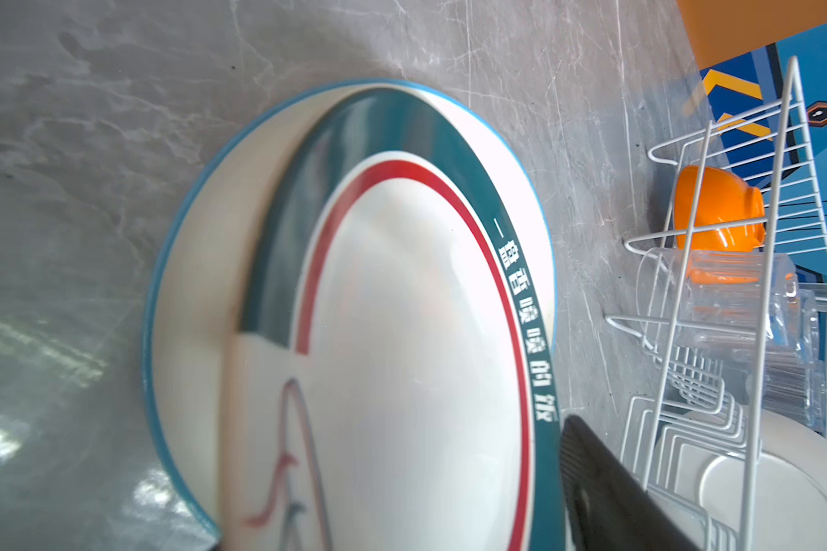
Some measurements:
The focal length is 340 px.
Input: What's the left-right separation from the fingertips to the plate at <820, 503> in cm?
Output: 31 cm right or so.
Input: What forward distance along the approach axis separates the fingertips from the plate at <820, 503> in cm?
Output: Approx. 10 cm.
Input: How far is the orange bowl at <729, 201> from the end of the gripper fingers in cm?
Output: 36 cm from the fingertips.
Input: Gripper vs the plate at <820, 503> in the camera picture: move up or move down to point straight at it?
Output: Go down.
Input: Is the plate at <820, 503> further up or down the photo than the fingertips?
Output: In the photo, the plate at <820, 503> appears further down.
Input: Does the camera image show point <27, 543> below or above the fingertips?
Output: Point <27, 543> appears below the fingertips in the camera image.
